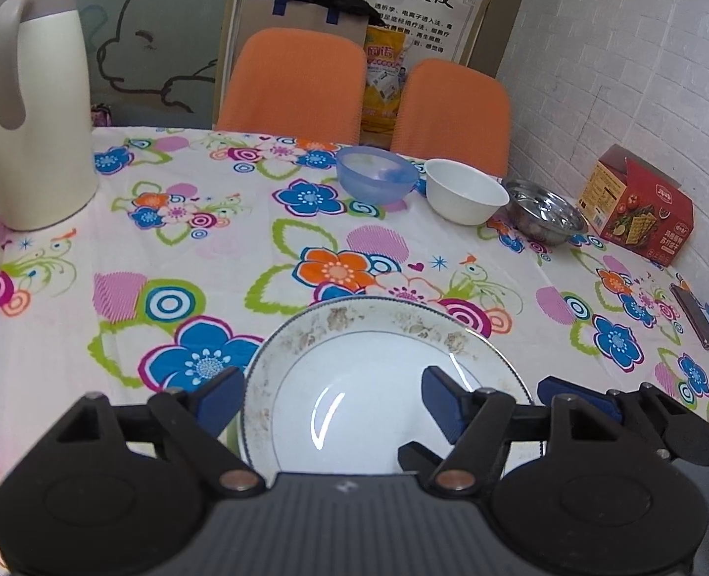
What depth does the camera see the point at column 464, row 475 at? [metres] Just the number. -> 0.062
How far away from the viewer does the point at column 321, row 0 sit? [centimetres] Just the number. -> 90.2
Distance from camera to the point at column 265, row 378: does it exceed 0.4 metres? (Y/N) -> N.
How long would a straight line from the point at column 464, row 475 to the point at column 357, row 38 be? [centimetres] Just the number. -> 127.8
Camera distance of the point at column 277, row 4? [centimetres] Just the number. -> 89.0
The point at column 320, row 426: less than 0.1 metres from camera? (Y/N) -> N.
